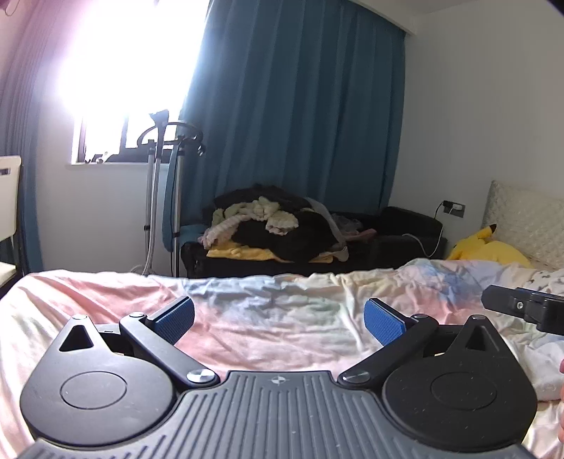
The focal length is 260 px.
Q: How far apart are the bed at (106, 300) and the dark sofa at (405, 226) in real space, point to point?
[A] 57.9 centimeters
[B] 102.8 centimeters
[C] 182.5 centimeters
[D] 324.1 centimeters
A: [C] 182.5 centimeters
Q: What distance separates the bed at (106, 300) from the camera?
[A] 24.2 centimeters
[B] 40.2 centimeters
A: [B] 40.2 centimeters
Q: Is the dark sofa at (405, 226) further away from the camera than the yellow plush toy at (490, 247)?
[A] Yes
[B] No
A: [A] Yes
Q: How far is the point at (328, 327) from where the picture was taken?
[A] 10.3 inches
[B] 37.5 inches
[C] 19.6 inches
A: [C] 19.6 inches
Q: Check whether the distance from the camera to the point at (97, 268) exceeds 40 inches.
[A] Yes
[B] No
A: [A] Yes
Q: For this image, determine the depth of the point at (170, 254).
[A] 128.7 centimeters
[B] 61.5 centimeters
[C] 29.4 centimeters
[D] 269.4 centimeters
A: [A] 128.7 centimeters
